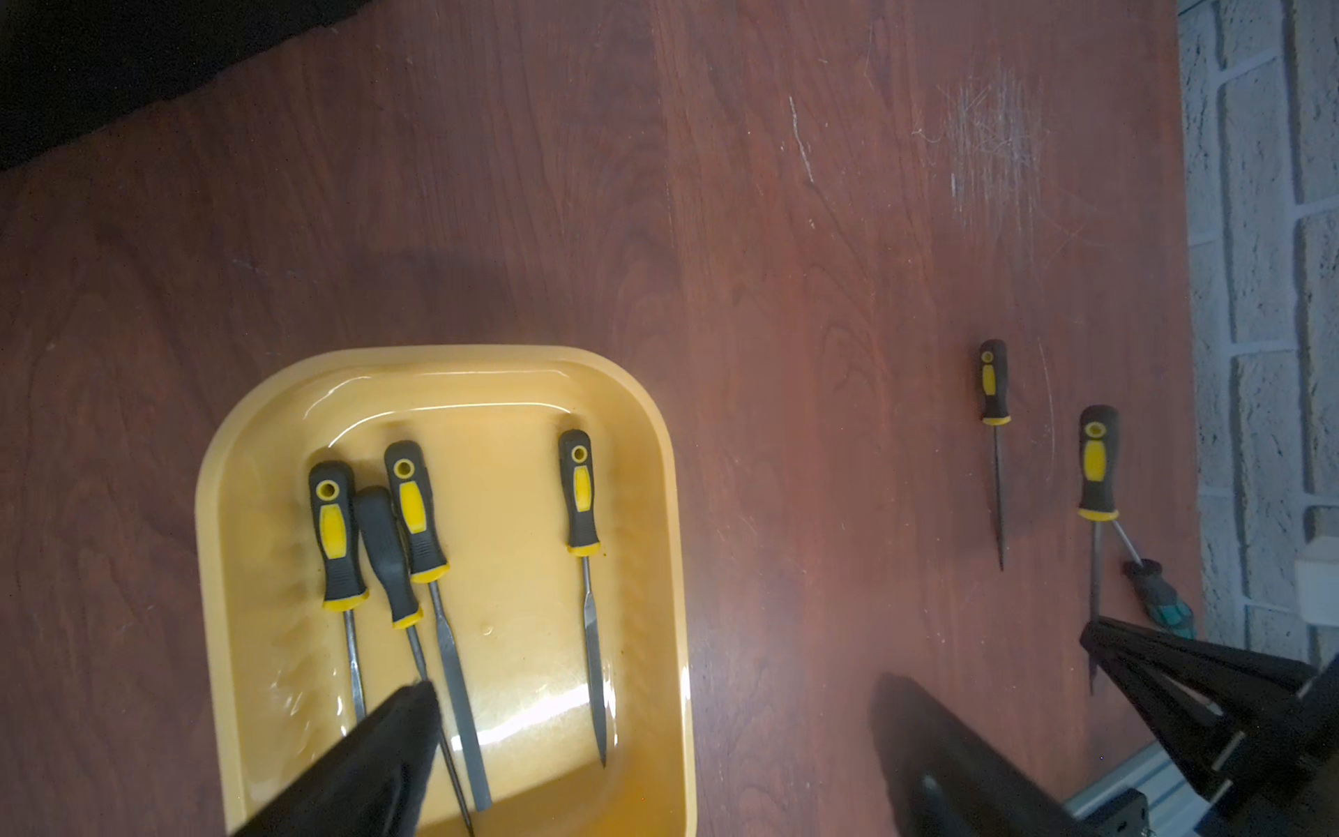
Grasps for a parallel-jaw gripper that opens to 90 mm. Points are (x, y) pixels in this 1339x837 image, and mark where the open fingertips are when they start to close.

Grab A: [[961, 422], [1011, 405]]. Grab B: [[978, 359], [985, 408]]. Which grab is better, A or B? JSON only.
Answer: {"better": "A", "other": "too_narrow"}

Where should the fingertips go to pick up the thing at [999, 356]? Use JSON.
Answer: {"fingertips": [[978, 329], [988, 437]]}

